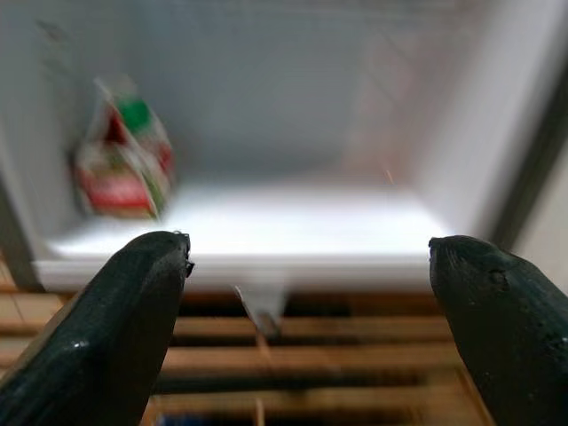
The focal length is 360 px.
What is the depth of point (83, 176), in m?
0.306
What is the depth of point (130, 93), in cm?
30.9
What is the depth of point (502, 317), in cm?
7.0
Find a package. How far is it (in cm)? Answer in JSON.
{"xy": [122, 159], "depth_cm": 30.5}
